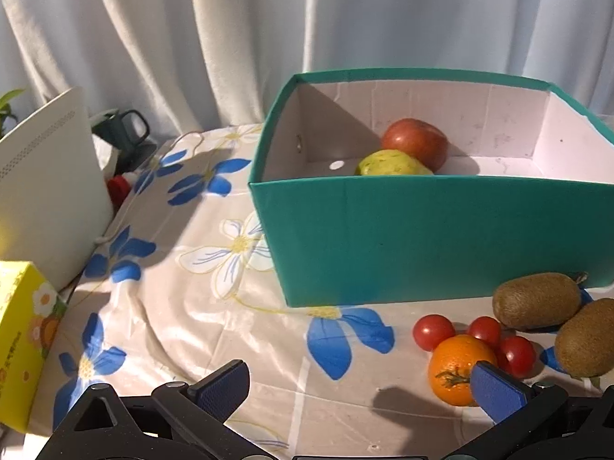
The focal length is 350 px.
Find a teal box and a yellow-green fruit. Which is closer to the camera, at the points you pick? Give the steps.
Teal box: pixel (449, 234), depth ≈ 19.5 cm
Yellow-green fruit: pixel (390, 164), depth ≈ 26.5 cm
Comparison: 19.5 < 26.5
Closer: teal box
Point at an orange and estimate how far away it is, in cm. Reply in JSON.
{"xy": [457, 370], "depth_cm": 17.8}
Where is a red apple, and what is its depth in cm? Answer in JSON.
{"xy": [415, 141], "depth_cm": 30.4}
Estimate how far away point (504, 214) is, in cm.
18.3
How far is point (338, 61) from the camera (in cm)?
39.5
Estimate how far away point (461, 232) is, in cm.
19.4
